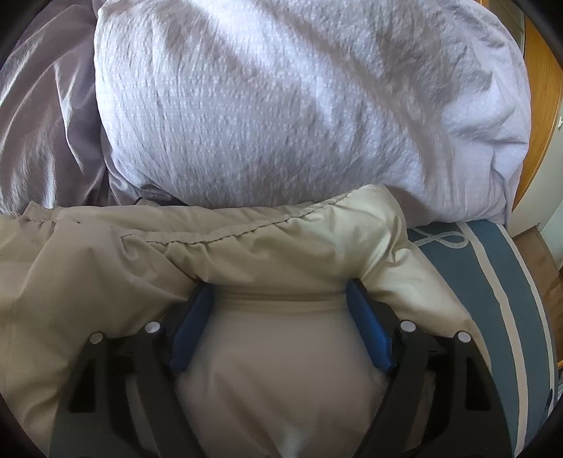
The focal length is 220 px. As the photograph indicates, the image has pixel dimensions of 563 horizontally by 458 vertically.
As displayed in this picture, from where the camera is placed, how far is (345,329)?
9.8 cm

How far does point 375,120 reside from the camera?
0.325ft

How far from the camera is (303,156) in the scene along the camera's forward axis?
0.12 meters

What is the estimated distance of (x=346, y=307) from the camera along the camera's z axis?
0.11 m

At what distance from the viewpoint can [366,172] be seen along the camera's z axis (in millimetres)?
125

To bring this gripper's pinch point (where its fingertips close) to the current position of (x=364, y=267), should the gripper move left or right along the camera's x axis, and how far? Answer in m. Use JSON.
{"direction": "right", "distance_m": 0.044}

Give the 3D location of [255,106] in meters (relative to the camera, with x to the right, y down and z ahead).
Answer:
(-0.012, -0.061, 0.095)

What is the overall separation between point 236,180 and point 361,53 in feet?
0.35

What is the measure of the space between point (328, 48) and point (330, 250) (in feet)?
0.34

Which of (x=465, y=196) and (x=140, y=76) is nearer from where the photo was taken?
(x=140, y=76)

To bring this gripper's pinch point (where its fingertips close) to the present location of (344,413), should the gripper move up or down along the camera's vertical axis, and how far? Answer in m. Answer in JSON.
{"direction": "down", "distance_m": 0.034}

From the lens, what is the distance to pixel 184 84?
0.281 ft

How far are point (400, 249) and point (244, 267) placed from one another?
8.3 cm

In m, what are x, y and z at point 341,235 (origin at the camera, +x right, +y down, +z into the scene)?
(0.030, 0.002, 0.105)

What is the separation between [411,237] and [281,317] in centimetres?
15.4

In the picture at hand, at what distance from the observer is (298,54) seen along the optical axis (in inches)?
3.09

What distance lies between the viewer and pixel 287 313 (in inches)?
4.27

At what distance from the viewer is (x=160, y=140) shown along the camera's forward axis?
0.11 meters

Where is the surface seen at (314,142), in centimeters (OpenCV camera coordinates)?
(1.8, -4.7, 10.8)

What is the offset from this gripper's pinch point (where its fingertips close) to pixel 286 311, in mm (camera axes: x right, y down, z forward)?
(2, 6, -20)

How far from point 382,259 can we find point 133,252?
12.6 cm

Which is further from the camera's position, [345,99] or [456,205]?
[456,205]

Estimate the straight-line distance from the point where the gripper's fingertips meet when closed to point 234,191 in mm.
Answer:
69

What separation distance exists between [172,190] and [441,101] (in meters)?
0.23
